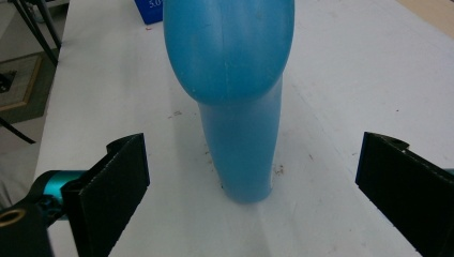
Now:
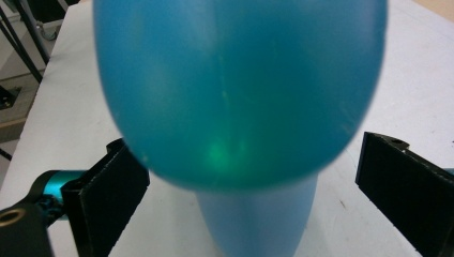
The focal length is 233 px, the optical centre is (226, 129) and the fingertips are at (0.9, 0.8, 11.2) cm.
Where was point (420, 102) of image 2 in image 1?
[377, 80]
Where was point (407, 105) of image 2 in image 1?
[366, 82]
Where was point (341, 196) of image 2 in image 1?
[309, 151]
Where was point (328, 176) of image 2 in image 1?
[299, 137]
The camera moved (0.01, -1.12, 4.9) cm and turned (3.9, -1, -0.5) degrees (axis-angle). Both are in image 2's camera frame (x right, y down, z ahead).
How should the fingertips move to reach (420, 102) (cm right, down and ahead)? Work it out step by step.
Match in image 1: (377, 80)
Lens distortion: small
Without the rotation = (377, 80) rotated by (-3.9, 1, 0.5) degrees = (381, 97)
Shift in x = 381 - 420 = -39 px
Pixels from centre = 381 - 226 = 155 px
Depth = (focal length * move right - pixels from centre * move ahead) / shift = (233 * 0.01 - 155 * 4.9) / (-39) = (2.33 - 759.5) / (-39) = -757.17 / (-39) = 19.4 cm
Right of the camera ~ 16.4 cm
Down from the camera ~ -2.3 cm
Offset = (right, down, depth) - fingertips = (16.4, -2.3, 19.4) - (0.9, 0.8, 11.2) = (15.5, -3.1, 8.2) cm
Is that point where the fingertips would close? no
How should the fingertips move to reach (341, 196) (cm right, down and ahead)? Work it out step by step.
Match in image 1: (309, 151)
Lens distortion: small
Without the rotation = (309, 151) rotated by (-3.9, 1, 0.5) degrees = (314, 168)
Shift in y = 168 - 196 = -28 px
Pixels from centre = 168 - 129 = 39 px
Depth = (focal length * move down - pixels from centre * move ahead) / shift = (233 * (-1.12) - 39 * 4.9) / (-28) = (-260.96 - 191.1) / (-28) = -452.06 / (-28) = 16.1 cm
Right of the camera = (x - centre x) * depth / focal length = (341 - 226) * 16.1 / 233 = 7.9 cm
Down from the camera = (y - centre y) * depth / focal length = (196 - 129) * 16.1 / 233 = 4.6 cm
Offset = (right, down, depth) - fingertips = (7.9, 4.6, 16.1) - (0.9, 0.8, 11.2) = (7.0, 3.8, 4.9) cm
Is that point where the fingertips would close? no
